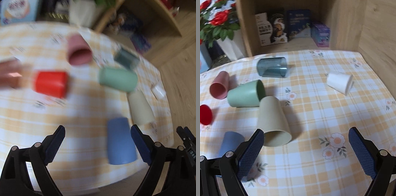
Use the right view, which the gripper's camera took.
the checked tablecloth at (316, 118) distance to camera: 285mm
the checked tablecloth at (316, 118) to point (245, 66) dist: 384mm
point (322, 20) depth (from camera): 586mm
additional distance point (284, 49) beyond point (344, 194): 444mm
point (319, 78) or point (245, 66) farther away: Point (245, 66)
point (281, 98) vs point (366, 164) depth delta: 269mm
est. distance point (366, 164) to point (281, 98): 291mm
